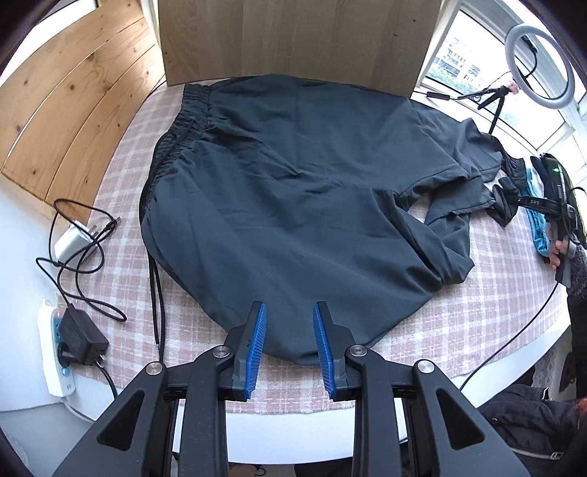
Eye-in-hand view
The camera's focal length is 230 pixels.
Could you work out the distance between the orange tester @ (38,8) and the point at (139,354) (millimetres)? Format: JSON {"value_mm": null}
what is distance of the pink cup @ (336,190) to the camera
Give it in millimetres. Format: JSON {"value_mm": null}
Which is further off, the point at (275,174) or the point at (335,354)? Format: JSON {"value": "point at (275,174)"}
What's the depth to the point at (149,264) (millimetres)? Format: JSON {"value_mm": 230}
